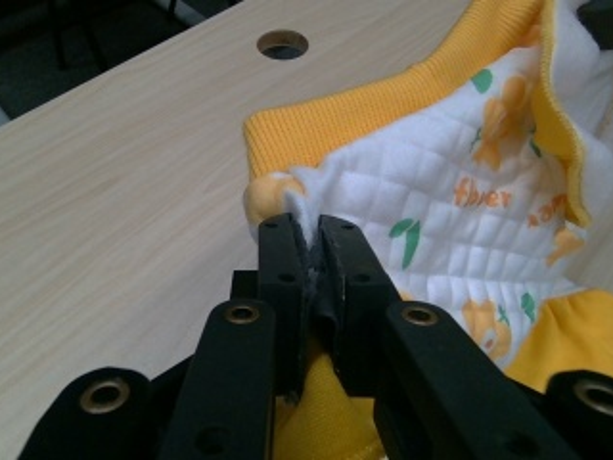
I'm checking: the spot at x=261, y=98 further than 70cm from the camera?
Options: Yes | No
No
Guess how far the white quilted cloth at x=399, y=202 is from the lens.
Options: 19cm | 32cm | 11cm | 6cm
11cm
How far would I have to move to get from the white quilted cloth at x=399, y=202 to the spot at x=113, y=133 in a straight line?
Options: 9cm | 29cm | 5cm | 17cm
29cm
